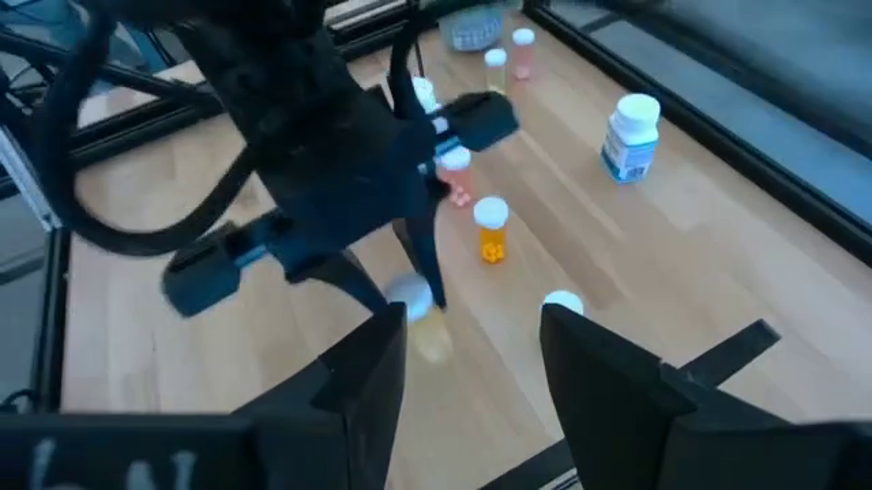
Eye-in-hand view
**Question:** What is the distance that the fingertips are from the small orange bottle at pixel (492,208)? Tell me briefly.
**Answer:** About 245 millimeters straight-line.

